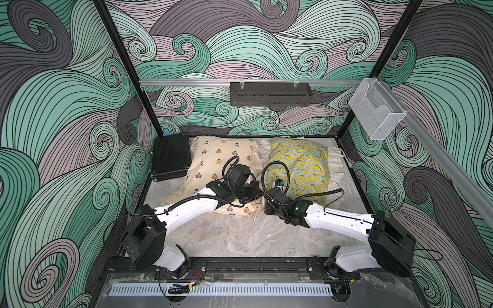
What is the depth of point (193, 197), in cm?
52.1
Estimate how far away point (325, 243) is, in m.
0.816
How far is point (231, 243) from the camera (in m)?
0.816
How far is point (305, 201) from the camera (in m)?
0.620
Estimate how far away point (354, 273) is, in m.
0.734
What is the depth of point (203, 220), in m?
0.883
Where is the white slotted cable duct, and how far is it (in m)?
(321, 288), 0.709 m
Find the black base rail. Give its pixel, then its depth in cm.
(198, 269), 74.0 cm
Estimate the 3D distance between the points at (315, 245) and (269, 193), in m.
0.383
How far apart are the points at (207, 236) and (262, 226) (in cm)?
25.5
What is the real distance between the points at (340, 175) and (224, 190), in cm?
71.6
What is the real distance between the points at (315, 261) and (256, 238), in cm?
25.3
